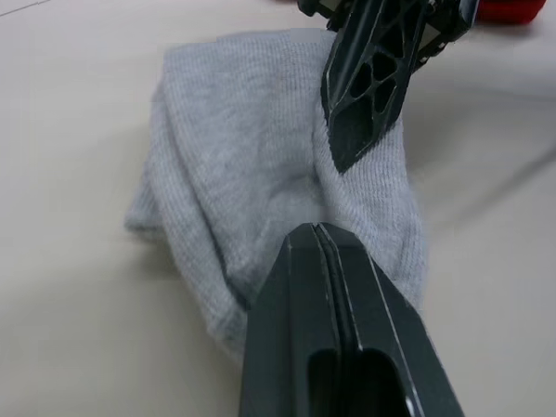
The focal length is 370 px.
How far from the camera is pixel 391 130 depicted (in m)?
0.121

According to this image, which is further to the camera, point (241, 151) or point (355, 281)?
point (241, 151)

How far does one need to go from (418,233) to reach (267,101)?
61 millimetres

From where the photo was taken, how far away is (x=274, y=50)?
0.117 metres

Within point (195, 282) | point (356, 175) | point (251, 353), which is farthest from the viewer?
point (356, 175)

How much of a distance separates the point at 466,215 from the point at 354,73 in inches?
2.82

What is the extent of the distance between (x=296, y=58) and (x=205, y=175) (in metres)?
0.052

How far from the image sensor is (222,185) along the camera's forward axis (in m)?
0.094

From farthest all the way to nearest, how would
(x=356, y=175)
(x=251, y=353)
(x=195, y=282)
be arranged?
1. (x=356, y=175)
2. (x=195, y=282)
3. (x=251, y=353)

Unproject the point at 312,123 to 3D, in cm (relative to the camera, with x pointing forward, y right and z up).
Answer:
(11.2, 1.1, 2.6)

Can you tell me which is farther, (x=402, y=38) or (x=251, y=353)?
(x=402, y=38)

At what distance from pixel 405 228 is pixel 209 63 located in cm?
7.8

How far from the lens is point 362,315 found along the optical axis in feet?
0.202

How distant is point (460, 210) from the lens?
0.140 m

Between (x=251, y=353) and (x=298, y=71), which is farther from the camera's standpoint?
(x=298, y=71)

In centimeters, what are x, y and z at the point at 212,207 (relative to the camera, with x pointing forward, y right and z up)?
(8.8, -1.6, 0.0)

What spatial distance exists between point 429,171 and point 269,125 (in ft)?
0.259

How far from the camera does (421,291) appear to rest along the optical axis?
0.360 feet

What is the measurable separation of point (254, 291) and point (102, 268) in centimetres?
5.7

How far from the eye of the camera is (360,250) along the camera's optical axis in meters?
0.073

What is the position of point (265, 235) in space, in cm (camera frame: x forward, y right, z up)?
(9.7, -0.4, -0.7)

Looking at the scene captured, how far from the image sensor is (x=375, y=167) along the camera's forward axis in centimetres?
11.6

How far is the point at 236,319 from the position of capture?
0.079 m
